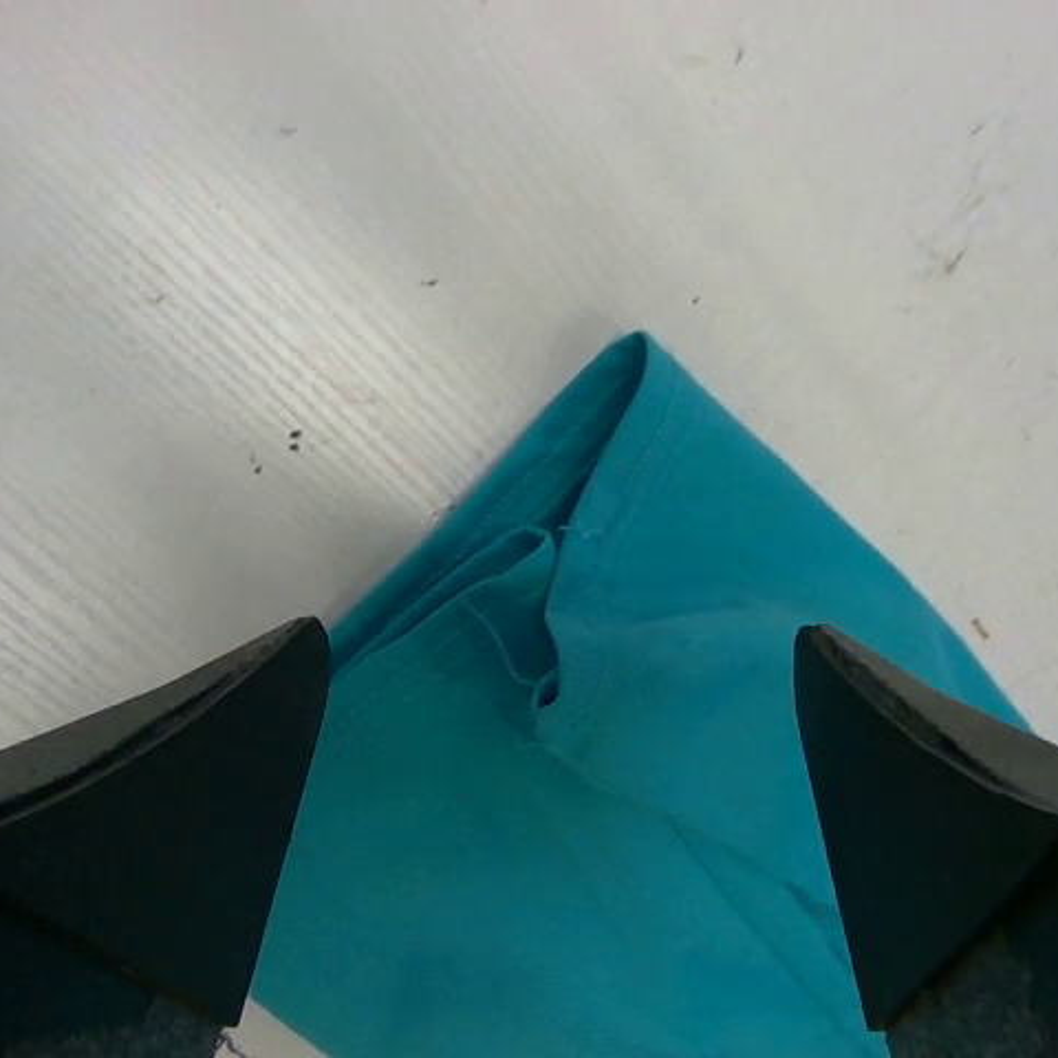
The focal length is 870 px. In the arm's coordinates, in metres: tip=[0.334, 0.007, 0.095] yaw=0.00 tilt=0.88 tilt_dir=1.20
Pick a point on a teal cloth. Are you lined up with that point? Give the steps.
Teal cloth: at (556, 854)
Spot straight below the gripper: (456, 584)
Error right in the image: about 0.029 m
Error up in the image: about -0.077 m
Image right, in the arm's axes = (cos(yaw), sin(yaw)) = (cos(0.00), sin(0.00)) = (1.000, 0.000)
Image up, in the arm's axes = (-sin(yaw), cos(yaw)) = (0.000, 1.000)
Move = error right * image right + error up * image up = 0.029 * (1.000, 0.000) + (-0.077) * (0.000, 1.000) = (0.029, -0.077) m
New position = tip + move = (0.334, 0.007) + (0.029, -0.077) = (0.363, -0.070) m
Distance to move = sqrt(0.029^2 + (-0.077)^2) = 0.082 m
Lined up (within 0.02 m)? 0.082 >= 0.02, so no
